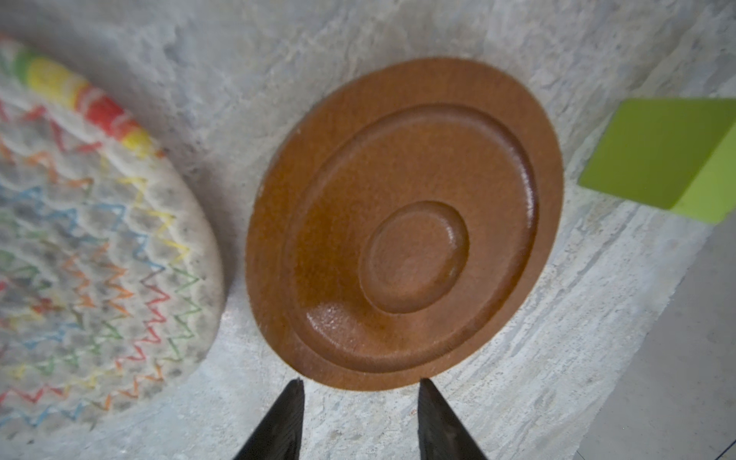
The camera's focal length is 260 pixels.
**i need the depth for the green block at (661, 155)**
Close to 8.3 cm.

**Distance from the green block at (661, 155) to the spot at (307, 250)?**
About 11.7 cm apart.

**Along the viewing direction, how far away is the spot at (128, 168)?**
Approximately 6.1 cm.

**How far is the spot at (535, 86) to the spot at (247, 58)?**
The distance is about 8.9 cm.

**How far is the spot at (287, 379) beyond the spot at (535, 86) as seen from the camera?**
Approximately 2.6 cm.

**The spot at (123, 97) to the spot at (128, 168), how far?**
About 1.5 cm, straight-line.

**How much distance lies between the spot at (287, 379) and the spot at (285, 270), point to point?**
That's roughly 5.8 cm.

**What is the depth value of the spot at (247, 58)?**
It's roughly 6.3 cm from the lens.

